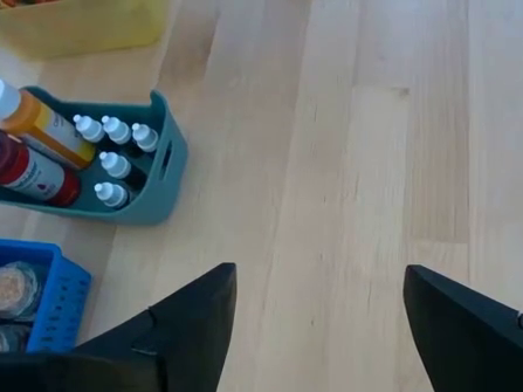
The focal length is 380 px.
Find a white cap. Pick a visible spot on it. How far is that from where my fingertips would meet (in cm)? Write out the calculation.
Where the fingertips would meet: at (319, 280), depth ≈ 11.0 cm
White cap: at (110, 192), depth ≈ 28.7 cm
Forward = object depth − fingertip depth = 28.7 − 11.0 = 17.7 cm
Right of the fingertips ≈ -14.2 cm
Down from the fingertips ≈ -3.6 cm
Straight-line distance = √(forward² + right² + down²) = √(17.7² + (-14.2)² + (-3.6)²) = 23.0 cm
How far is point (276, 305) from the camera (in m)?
0.28
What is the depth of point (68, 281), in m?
0.28
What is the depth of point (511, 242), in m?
0.26
